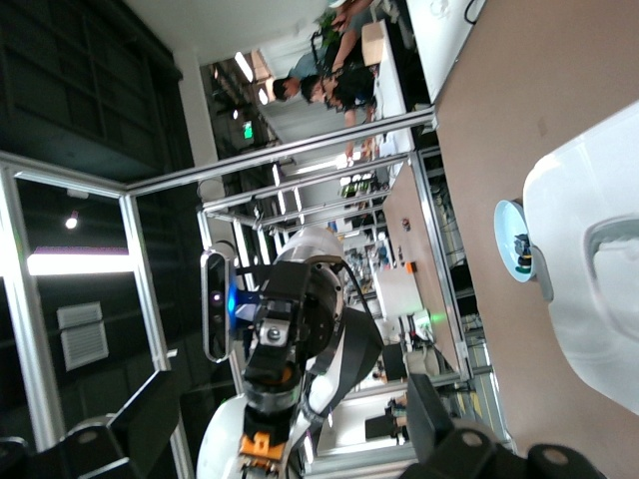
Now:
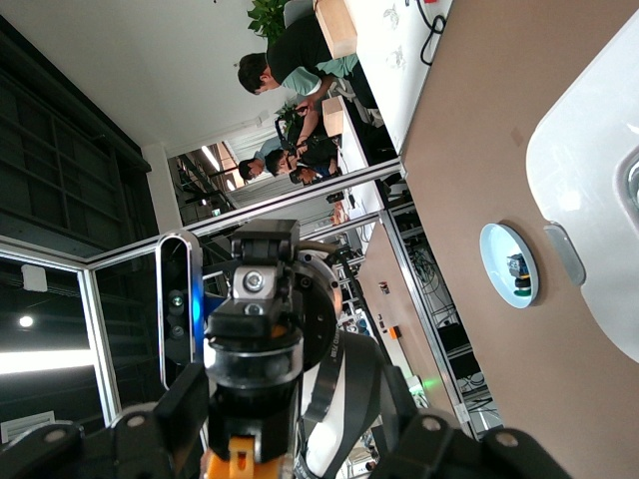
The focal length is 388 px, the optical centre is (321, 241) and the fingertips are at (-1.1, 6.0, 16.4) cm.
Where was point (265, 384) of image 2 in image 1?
[276, 409]
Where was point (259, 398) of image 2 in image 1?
[273, 413]
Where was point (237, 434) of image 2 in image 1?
[259, 431]
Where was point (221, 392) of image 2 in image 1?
[249, 406]
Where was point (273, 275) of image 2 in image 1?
[286, 329]
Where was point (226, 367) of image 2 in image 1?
[253, 395]
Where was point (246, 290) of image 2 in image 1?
[268, 339]
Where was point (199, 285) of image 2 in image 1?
[233, 286]
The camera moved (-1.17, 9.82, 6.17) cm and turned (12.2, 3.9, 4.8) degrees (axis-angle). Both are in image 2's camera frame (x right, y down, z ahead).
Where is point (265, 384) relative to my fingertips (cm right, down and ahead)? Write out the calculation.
In image 1: (276, 409)
Lens distortion: small
Corrected for the turn = (276, 409) rotated by (-12.2, -3.9, -4.8) degrees = (261, 526)
Disparity in y = 526 - 384 = 142 px
Pixels from centre = 526 - 241 = 285 px
Depth = (focal length · move down - pixels from centre · move ahead) / disparity = (388 · 9.82 - 285 · 6.17) / 142 = (3810.16 - 1758.45) / 142 = 2051.71 / 142 = 14.4 cm
Right of the camera = (x - centre x) · depth / focal length = (265 - 321) · 14.4 / 388 = -2.1 cm
Down from the camera = (y - centre y) · depth / focal length = (384 - 241) · 14.4 / 388 = 5.3 cm
From the fingertips = (right, down, depth) - fingertips = (-2.1, 5.3, 14.4) - (-1.1, 6.0, 16.4) = (-1.0, -0.7, -2.0) cm
Between the fingers? yes
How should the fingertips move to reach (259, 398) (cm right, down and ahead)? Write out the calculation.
In image 1: (273, 413)
Lens distortion: small
Corrected for the turn = (273, 413) rotated by (-12.2, -3.9, -4.8) degrees = (258, 532)
Disparity in y = 532 - 398 = 134 px
Pixels from centre = 532 - 241 = 291 px
Depth = (focal length · move down - pixels from centre · move ahead) / disparity = (388 · 9.82 - 291 · 6.17) / 134 = (3810.16 - 1795.47) / 134 = 2014.69 / 134 = 15.0 cm
Right of the camera = (x - centre x) · depth / focal length = (259 - 321) · 15.0 / 388 = -2.4 cm
Down from the camera = (y - centre y) · depth / focal length = (398 - 241) · 15.0 / 388 = 6.1 cm
From the fingertips = (right, down, depth) - fingertips = (-2.4, 6.1, 15.0) - (-1.1, 6.0, 16.4) = (-1.3, 0.1, -1.4) cm
Between the fingers? yes
